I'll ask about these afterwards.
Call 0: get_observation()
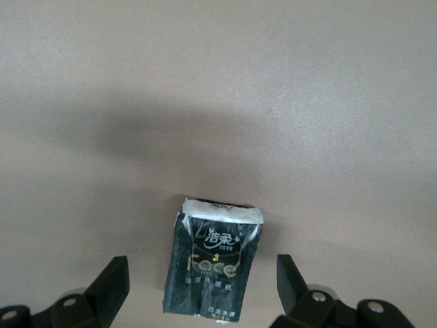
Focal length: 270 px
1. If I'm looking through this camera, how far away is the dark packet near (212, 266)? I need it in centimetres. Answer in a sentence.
From where the picture was taken, the dark packet near (212, 266) is about 16.1 cm away.
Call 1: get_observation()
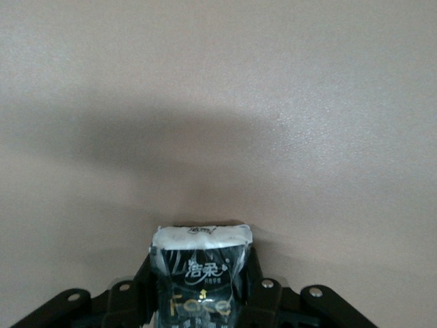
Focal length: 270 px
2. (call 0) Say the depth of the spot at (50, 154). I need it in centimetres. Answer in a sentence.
Seen from the camera, the spot at (50, 154) lies at a depth of 17.5 cm.
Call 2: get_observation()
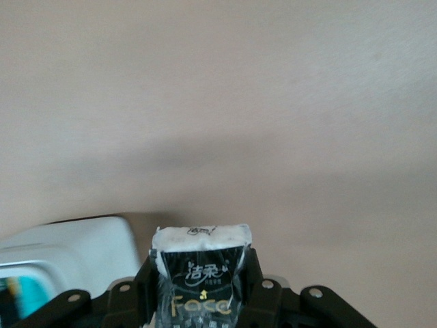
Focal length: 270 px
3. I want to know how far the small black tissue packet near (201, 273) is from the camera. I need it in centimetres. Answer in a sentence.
The z-distance from the camera to the small black tissue packet near (201, 273) is 12.9 cm.
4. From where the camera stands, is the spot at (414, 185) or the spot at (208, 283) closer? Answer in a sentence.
In the depth comparison of the spot at (414, 185) and the spot at (208, 283), the closer one is the spot at (208, 283).
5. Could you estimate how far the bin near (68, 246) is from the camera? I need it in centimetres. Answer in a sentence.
The bin near (68, 246) has a depth from the camera of 22.7 cm.
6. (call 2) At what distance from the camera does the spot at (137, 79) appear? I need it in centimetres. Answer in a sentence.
From where the picture was taken, the spot at (137, 79) is about 27.6 cm away.
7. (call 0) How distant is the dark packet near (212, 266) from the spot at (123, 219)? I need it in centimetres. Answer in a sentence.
The spot at (123, 219) and the dark packet near (212, 266) are 7.0 cm apart.
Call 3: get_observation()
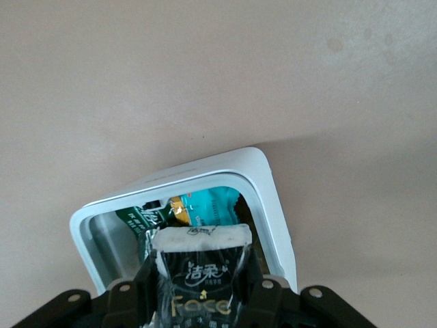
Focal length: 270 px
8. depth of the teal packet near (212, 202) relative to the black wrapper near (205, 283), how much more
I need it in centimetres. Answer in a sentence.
Depth-wise, the teal packet near (212, 202) exceeds the black wrapper near (205, 283) by 5.2 cm.
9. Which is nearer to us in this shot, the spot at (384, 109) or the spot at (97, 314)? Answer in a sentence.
Out of the spot at (384, 109) and the spot at (97, 314), closest to the camera is the spot at (97, 314).
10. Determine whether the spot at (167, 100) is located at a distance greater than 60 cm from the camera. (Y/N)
N
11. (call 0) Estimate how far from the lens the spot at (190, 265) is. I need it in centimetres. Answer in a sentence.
Looking through the camera, the spot at (190, 265) is about 16.1 cm away.
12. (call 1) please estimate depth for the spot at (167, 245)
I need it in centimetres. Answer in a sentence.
The z-distance from the camera to the spot at (167, 245) is 12.6 cm.
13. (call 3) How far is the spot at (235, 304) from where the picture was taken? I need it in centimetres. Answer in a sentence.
From the look of it, the spot at (235, 304) is 12.9 cm from the camera.
